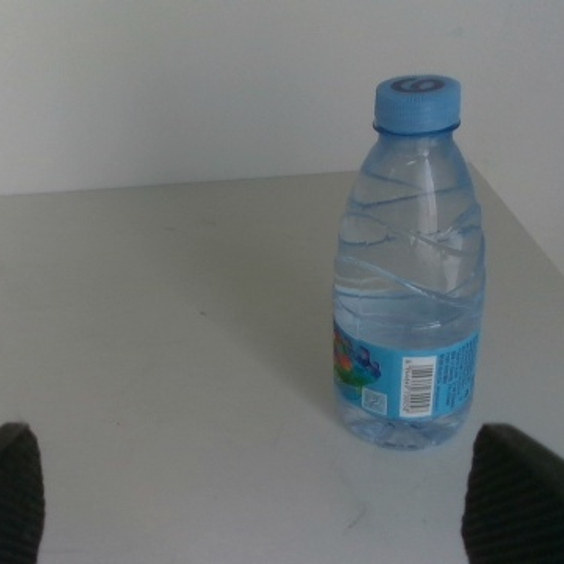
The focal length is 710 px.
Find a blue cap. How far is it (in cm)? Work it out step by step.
Location: (417, 102)
Edges: (375, 104), (461, 104)
Size in the image = 461 - 375 = 86 px
True size ≈ 3.2 cm
Depth = focal length * true size / size in the image = 710 * 3.2 / 86 = 26.4 cm
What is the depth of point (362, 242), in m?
0.303
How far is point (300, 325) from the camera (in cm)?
44.0
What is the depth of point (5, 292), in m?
0.496
